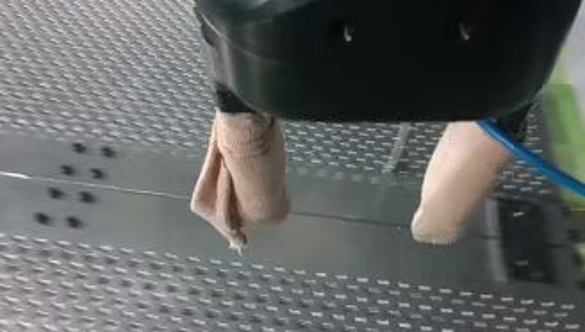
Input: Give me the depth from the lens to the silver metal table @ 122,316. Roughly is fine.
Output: 47 centimetres
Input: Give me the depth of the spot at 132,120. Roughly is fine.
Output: 62 centimetres
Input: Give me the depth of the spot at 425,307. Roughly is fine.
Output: 49 centimetres
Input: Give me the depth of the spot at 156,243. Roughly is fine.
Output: 52 centimetres
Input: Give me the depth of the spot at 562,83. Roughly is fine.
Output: 71 centimetres
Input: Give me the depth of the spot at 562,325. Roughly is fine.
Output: 49 centimetres
